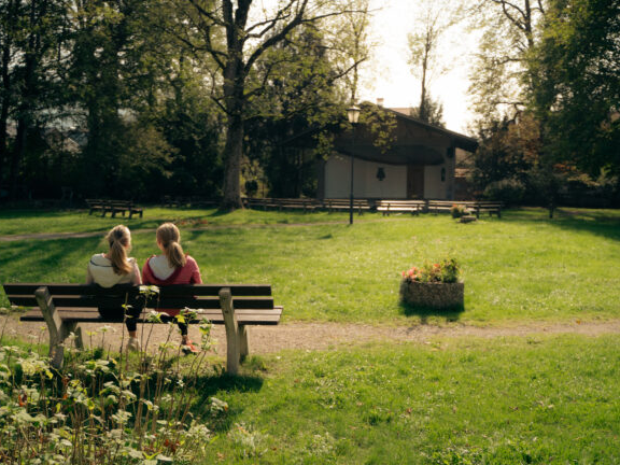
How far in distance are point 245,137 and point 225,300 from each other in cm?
3863

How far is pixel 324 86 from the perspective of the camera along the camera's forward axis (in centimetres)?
2529

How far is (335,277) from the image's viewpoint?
10.9 m

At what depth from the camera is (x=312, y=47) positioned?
25.6 meters

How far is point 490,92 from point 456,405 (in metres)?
34.7

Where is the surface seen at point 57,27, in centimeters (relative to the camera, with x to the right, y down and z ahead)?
(-1444, -1178, 2982)

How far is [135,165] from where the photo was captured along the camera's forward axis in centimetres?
3321

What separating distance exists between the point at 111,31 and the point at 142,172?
31.1 ft

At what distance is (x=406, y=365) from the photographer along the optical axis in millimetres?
5573

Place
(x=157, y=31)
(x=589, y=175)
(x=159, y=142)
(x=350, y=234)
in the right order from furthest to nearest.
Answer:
(x=159, y=142)
(x=589, y=175)
(x=157, y=31)
(x=350, y=234)

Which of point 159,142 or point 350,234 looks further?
point 159,142

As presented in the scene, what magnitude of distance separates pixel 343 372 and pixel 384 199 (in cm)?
3035

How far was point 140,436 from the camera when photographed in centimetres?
284

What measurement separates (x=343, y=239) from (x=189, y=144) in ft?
80.8

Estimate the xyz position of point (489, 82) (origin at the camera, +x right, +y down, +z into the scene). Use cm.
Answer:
(1278, -1070, 3476)

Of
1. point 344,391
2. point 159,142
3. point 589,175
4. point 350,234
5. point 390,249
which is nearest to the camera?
point 344,391

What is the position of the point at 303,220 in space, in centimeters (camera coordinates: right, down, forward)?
(-29, -56, 2270)

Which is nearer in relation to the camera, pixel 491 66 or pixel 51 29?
pixel 51 29

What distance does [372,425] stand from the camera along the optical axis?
166 inches

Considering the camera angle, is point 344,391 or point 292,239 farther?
point 292,239

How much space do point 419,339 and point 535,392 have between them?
2.29 m

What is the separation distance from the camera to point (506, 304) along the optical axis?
8.86 metres

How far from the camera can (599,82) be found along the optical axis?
2303 centimetres
